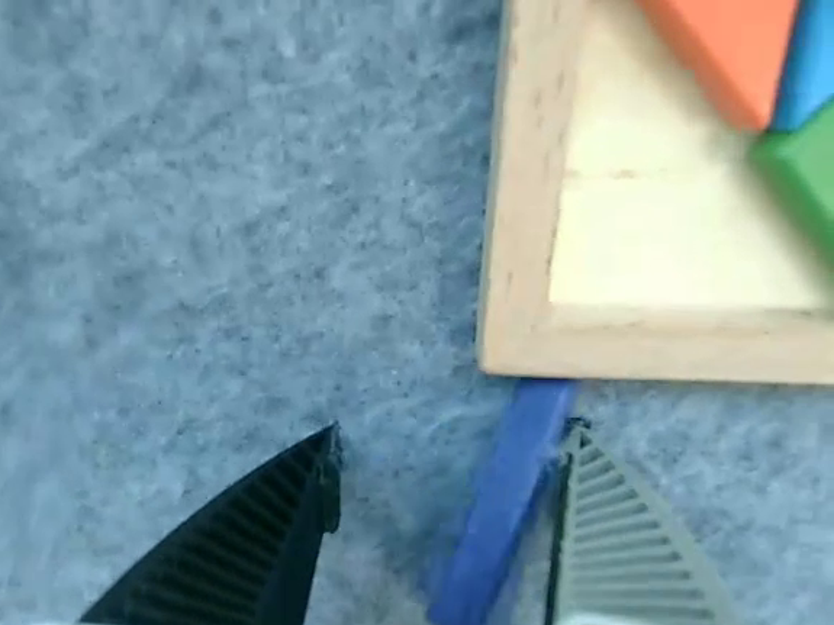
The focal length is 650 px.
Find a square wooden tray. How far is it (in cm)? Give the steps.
Location: (641, 260)
Opposite edges: (655, 378), (663, 43)
Size in pixels = sqrt((663 - 655)^2 + (378 - 43)^2) = 335 px
Physical size ≈ 5.1 cm
Distance = focal length * physical size / size in pixels = 650 * 5.1 / 335 = 9.9 cm
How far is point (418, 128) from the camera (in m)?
0.100
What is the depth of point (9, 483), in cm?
12.8
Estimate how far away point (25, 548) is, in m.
0.134
